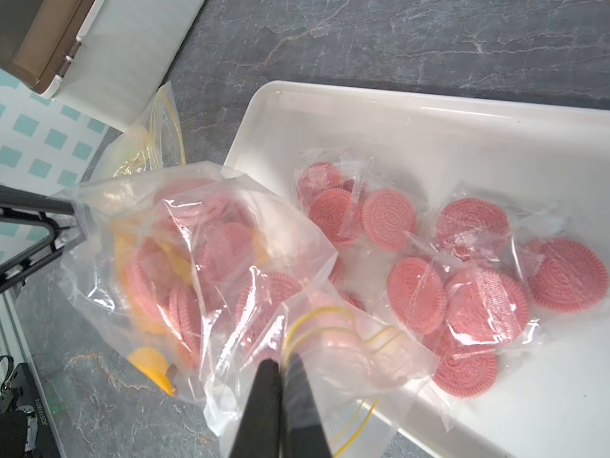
Measured from the camera, the white tray located at [562, 152] is 22.9 cm away.
Measured from the camera, point [136, 103] is 46.2 cm away.
Measured from the camera, point [521, 171] is 23.8 cm away.
